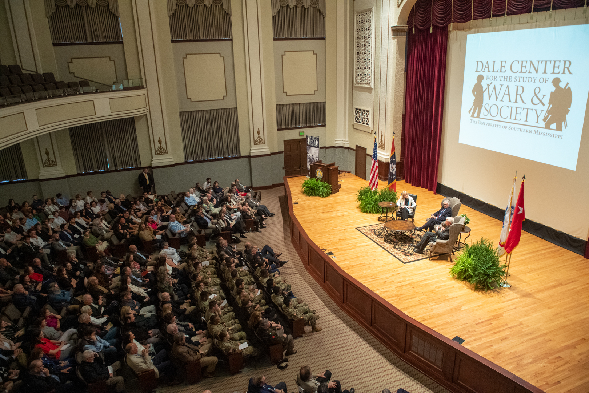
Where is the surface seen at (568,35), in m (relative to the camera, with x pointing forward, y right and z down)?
(7.82, 5.17, -3.03)

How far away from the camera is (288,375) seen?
19.1 ft

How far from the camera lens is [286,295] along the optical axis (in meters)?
6.99

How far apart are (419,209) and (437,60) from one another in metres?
3.99

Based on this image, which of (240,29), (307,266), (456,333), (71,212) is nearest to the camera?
(456,333)

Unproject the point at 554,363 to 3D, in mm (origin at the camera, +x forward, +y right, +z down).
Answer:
(5402, 3390, 2177)

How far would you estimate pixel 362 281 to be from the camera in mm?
7461

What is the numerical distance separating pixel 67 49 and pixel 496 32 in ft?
37.4

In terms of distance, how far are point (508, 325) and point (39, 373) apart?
6.37m

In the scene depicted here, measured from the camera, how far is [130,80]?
481 inches

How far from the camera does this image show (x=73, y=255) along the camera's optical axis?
7.98 metres

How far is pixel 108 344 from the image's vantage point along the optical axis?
5824 millimetres

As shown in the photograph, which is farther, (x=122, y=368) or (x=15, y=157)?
(x=15, y=157)

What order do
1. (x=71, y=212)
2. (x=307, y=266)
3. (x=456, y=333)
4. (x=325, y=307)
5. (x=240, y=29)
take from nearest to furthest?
(x=456, y=333), (x=325, y=307), (x=307, y=266), (x=71, y=212), (x=240, y=29)

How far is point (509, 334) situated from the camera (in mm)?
5965

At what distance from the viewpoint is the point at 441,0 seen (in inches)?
410

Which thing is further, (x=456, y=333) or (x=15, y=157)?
(x=15, y=157)

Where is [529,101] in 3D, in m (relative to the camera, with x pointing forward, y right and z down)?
(8.69, 4.93, -1.98)

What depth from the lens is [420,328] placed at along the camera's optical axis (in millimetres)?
5758

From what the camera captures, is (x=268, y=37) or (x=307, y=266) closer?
(x=307, y=266)

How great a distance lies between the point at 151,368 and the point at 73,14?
10.7 meters

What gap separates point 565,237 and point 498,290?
2573mm

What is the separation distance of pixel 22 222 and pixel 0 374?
17.6 ft
